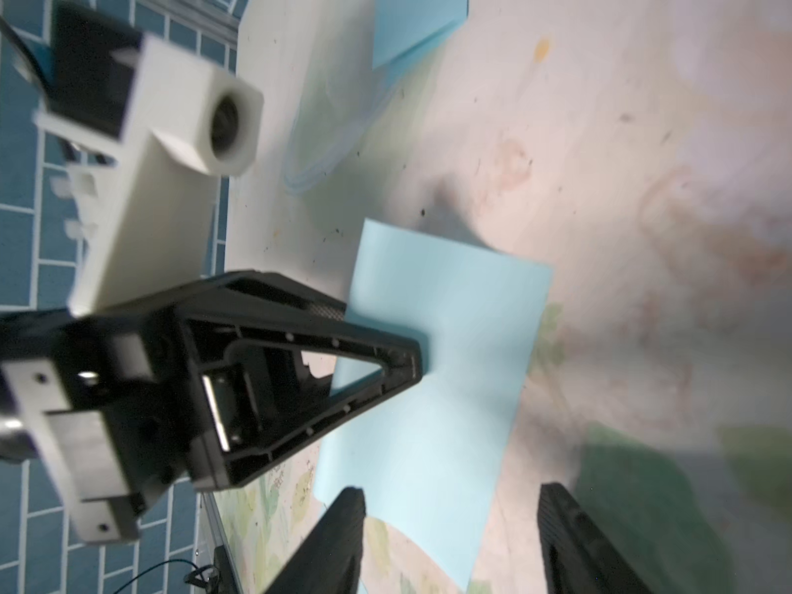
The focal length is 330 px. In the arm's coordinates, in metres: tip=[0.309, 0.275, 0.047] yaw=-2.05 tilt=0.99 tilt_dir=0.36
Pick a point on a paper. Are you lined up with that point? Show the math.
Paper: pixel (441, 391)
Going straight down, the gripper lands at: (510, 474)
Gap right in the picture ≈ -0.029 m
Gap up in the picture ≈ 0.023 m
Picture right, in the arm's axes = (cos(yaw), sin(yaw)) = (cos(-2.05), sin(-2.05)) = (-0.461, -0.887)
Picture up, in the arm's axes = (-sin(yaw), cos(yaw)) = (0.887, -0.461)
Move = gap right · picture right + gap up · picture up = -0.029 · (-0.461, -0.887) + 0.023 · (0.887, -0.461) = (0.034, 0.015) m
Target = tip + move = (0.309, 0.275) + (0.034, 0.015) = (0.343, 0.290) m
Distance to move = √(0.034² + 0.015²) = 0.037 m
Lined up (within 0.02 m)? 0.037 ≥ 0.02, so no
